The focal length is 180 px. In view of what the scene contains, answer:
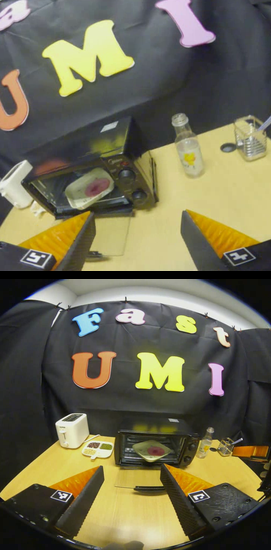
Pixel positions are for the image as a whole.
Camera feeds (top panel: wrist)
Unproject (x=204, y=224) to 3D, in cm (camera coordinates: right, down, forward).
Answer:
(5.3, 7.5, 10.5)

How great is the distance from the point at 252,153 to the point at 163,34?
585mm

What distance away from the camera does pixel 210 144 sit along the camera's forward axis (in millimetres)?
574

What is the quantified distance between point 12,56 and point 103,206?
2.812 feet

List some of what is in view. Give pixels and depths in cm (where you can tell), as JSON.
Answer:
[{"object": "oven", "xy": [89, 178], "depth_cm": 44.9}, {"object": "tabletop", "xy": [262, 202], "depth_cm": 27.2}, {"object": "glass door", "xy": [112, 235]}]

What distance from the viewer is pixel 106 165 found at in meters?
0.349

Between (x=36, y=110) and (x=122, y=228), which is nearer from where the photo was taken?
(x=122, y=228)

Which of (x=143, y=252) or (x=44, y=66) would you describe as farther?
(x=44, y=66)

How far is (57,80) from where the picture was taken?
678 millimetres

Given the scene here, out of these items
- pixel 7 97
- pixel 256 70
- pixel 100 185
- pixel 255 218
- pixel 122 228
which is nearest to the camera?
pixel 255 218

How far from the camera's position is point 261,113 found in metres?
0.656

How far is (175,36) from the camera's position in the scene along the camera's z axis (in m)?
0.571

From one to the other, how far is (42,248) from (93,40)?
2.513ft

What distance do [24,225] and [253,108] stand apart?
1.128 metres

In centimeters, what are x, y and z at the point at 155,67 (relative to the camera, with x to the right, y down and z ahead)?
(7.9, -31.0, 63.5)

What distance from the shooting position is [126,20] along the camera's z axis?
566mm

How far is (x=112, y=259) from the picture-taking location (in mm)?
278

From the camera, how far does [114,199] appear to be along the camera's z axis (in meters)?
0.420
